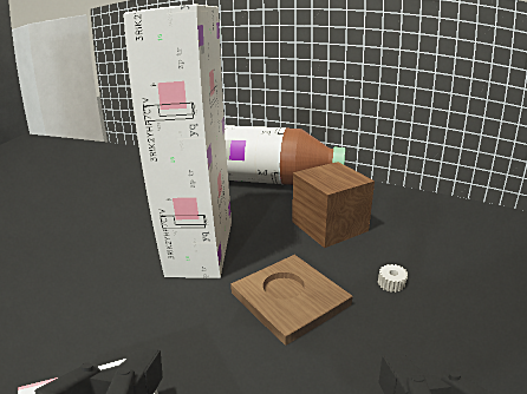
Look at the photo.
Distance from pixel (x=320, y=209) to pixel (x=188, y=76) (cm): 16 cm
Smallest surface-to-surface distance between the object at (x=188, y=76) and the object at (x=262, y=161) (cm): 7 cm
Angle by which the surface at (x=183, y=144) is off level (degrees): 90°
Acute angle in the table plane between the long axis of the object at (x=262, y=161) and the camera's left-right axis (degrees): 14°
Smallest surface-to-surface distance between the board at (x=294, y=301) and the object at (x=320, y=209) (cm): 4 cm
